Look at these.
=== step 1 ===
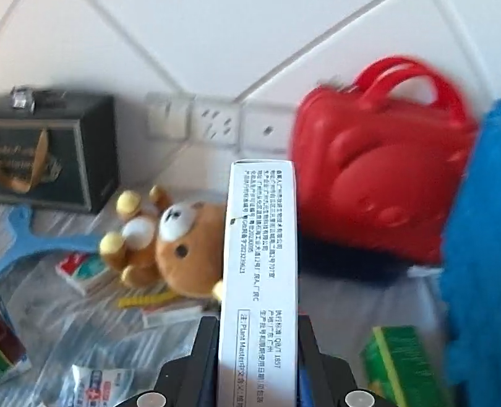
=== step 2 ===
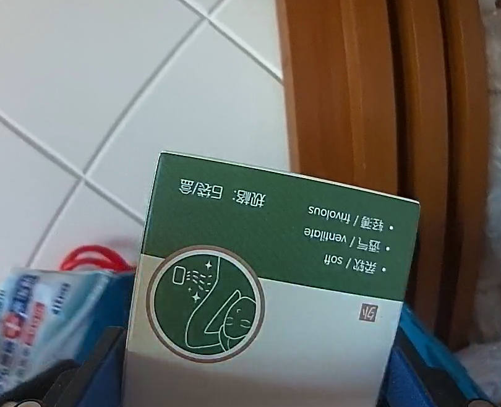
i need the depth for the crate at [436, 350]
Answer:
The camera's distance to the crate at [436, 350] comes out to 31.8 cm.
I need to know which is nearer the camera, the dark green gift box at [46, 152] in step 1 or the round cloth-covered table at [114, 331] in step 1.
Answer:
When the dark green gift box at [46, 152] in step 1 and the round cloth-covered table at [114, 331] in step 1 are compared by distance to the camera, the closer is the round cloth-covered table.
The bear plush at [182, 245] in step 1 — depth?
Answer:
Measured from the camera, the bear plush at [182, 245] in step 1 is 41.1 cm away.
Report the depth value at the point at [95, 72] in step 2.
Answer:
The point at [95, 72] in step 2 sits 70.5 cm from the camera.
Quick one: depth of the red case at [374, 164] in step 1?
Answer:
From the lens, the red case at [374, 164] in step 1 is about 46.6 cm away.
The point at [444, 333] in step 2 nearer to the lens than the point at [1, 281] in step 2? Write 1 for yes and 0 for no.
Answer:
0
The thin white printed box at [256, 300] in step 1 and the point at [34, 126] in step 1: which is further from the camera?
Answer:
Between the thin white printed box at [256, 300] in step 1 and the point at [34, 126] in step 1, the greater distance from the camera belongs to the point at [34, 126] in step 1.
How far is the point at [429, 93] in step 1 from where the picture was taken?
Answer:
From the lens, the point at [429, 93] in step 1 is about 50.9 cm away.
